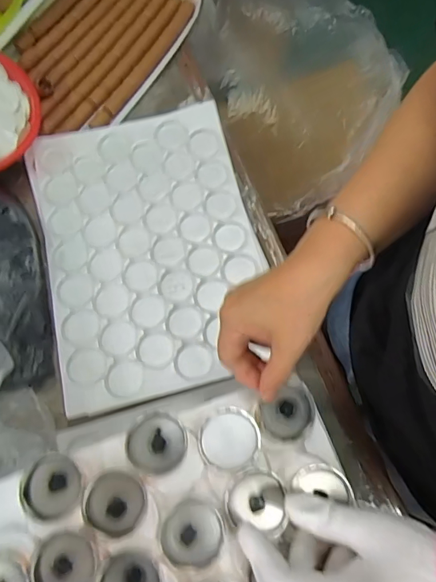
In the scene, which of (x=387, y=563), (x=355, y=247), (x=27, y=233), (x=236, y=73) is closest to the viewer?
(x=387, y=563)

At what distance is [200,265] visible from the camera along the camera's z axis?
2.033 ft

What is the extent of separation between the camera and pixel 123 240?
63.3 centimetres

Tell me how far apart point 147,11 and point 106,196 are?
0.40 m

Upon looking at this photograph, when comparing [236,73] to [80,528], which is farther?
[236,73]

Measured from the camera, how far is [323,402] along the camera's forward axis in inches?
22.62

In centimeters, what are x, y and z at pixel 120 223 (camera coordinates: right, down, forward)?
(-15.1, -10.5, 64.2)

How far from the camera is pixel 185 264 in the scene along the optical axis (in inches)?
24.44

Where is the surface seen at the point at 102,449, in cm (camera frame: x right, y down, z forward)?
(-9.6, 13.1, 34.5)

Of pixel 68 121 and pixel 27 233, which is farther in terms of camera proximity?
pixel 68 121

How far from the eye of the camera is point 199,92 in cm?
74.7

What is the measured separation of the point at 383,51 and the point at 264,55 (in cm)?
31.1

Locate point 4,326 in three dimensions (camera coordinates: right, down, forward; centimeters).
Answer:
(-27.4, 4.6, 53.4)

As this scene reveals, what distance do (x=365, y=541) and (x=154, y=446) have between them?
166 millimetres

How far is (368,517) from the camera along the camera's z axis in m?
0.26

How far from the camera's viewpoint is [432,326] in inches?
9.65

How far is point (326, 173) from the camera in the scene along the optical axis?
0.91m

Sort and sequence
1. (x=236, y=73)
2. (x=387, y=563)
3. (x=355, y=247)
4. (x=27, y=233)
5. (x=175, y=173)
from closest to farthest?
(x=387, y=563), (x=355, y=247), (x=27, y=233), (x=175, y=173), (x=236, y=73)

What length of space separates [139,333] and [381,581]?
0.42 m

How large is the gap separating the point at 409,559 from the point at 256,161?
779 millimetres

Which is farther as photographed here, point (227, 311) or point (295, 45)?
point (295, 45)

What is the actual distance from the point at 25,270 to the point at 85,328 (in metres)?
0.12

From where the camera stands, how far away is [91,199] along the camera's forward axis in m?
0.65
